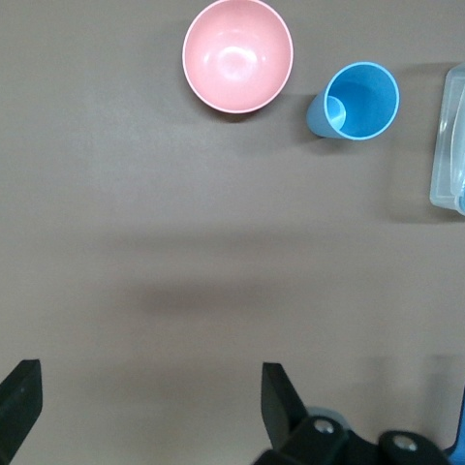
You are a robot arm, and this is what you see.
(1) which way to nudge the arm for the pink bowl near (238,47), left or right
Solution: right
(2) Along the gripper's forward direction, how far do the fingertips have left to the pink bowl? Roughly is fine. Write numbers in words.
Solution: thirty-five centimetres
